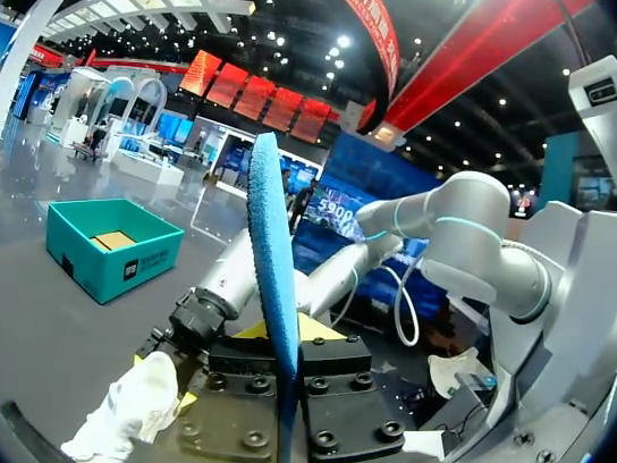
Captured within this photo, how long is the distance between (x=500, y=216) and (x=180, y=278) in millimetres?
848

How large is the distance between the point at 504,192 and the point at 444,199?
0.343ft

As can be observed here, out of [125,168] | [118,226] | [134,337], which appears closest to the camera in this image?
[134,337]

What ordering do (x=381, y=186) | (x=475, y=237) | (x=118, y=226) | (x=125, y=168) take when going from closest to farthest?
(x=475, y=237) < (x=118, y=226) < (x=381, y=186) < (x=125, y=168)

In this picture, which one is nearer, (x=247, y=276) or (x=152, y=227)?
(x=247, y=276)

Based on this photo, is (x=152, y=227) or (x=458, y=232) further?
(x=152, y=227)

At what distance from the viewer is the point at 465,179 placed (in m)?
0.301

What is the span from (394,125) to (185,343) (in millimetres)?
6882

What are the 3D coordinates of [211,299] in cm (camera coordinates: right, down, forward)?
(-16.5, 11.6, 37.7)

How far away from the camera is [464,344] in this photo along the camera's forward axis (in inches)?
115.36

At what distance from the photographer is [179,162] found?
19.191 ft

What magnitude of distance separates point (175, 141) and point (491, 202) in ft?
24.037

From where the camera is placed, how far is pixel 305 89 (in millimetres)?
6406

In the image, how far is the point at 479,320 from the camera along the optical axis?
3.804 m

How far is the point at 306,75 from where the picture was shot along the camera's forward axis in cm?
592.3

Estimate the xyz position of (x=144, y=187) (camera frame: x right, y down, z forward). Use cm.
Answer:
(-311.2, -82.3, 375.3)

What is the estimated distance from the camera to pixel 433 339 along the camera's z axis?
288.7 centimetres

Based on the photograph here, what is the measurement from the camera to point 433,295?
9.071 feet

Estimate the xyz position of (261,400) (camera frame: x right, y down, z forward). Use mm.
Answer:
(-14, 54, 62)

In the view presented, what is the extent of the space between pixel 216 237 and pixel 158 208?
1079mm

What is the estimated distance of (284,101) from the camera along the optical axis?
6545mm

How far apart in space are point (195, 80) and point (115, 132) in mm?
3303

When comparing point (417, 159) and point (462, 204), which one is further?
point (417, 159)
